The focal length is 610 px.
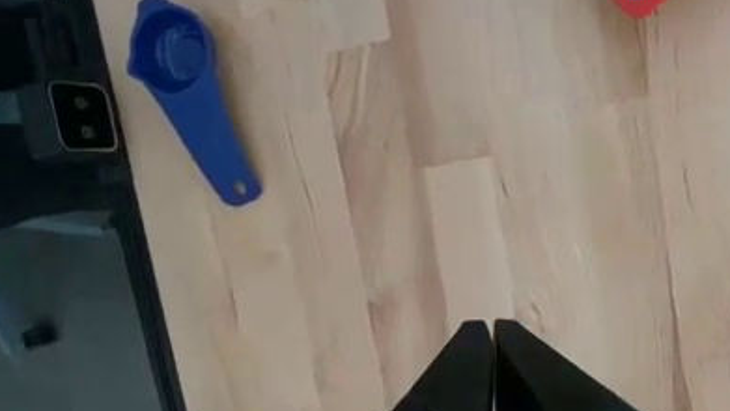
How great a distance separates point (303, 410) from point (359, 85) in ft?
0.715

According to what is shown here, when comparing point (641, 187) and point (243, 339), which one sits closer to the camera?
point (641, 187)

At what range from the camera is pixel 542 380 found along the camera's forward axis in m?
0.076

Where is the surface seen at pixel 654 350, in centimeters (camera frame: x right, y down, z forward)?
(17.2, 8.6, 33.6)

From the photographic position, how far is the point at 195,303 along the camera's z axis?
0.425 meters

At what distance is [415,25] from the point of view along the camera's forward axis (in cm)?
35.8

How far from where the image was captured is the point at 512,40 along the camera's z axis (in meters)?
0.342

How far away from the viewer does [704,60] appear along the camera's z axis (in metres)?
0.312

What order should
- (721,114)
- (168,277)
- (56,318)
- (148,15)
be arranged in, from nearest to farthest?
(721,114), (148,15), (168,277), (56,318)

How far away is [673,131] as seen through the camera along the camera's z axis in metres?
0.321

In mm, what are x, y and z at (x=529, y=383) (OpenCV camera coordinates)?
(21, 23, 75)

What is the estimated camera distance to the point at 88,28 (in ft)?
1.374

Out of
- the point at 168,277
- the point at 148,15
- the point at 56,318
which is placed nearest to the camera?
the point at 148,15

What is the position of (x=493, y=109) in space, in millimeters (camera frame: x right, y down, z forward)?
(76, -56, 349)

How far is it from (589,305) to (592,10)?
169 millimetres

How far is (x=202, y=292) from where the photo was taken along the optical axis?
422 millimetres

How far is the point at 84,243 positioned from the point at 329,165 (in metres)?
1.170

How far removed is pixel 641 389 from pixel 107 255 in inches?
49.63

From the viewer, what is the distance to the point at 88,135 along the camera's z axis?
39.6 cm

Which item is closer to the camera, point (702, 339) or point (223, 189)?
point (702, 339)

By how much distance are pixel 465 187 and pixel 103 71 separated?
24.9 cm

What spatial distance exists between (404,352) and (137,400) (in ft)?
3.924

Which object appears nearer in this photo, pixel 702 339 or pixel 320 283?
pixel 702 339
